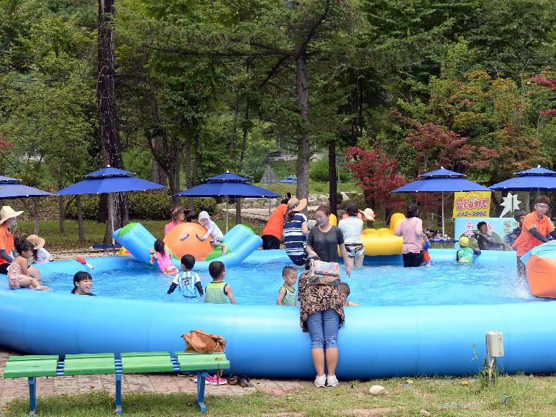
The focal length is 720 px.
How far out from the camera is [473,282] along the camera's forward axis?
42.6ft

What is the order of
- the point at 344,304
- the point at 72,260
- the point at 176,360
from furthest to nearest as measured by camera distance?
the point at 72,260 → the point at 344,304 → the point at 176,360

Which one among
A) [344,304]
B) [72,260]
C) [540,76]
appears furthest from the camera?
[540,76]

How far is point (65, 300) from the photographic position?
329 inches

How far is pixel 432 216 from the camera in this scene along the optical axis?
28210 millimetres

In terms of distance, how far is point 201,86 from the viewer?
24.8m

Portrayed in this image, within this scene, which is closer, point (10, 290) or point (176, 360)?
point (176, 360)

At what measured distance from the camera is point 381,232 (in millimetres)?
15603

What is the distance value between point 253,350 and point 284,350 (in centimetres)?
33

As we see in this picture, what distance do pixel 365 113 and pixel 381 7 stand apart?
418cm

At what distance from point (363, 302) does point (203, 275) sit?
12.0ft

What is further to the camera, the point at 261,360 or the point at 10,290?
the point at 10,290

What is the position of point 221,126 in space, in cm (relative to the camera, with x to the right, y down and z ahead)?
(-238, -349, 3055)

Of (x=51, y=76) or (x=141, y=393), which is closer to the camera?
(x=141, y=393)

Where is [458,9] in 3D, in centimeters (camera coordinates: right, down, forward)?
(700, -773, 2791)

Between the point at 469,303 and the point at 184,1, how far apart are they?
16.0 meters

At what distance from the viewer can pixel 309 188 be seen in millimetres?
41270

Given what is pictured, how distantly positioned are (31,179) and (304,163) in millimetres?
10772

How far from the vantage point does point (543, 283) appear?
9.44 m

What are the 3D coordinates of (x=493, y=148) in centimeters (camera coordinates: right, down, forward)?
(704, -195, 2353)

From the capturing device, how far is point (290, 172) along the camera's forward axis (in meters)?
46.1

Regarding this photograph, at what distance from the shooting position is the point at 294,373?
750 centimetres

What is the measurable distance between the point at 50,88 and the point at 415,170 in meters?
12.5
